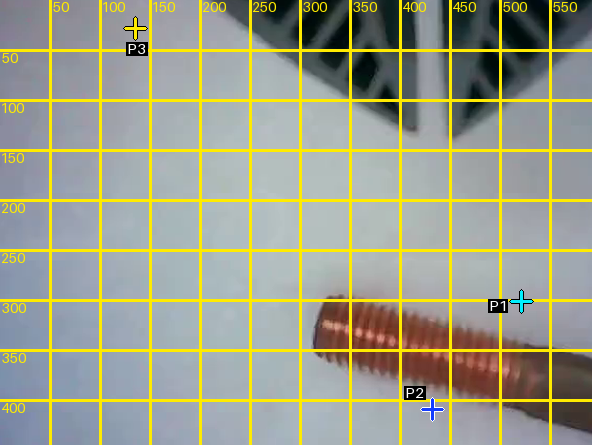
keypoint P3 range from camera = 0.166 m
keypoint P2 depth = 0.161 m
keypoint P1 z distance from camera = 0.169 m
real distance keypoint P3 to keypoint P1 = 0.165 m
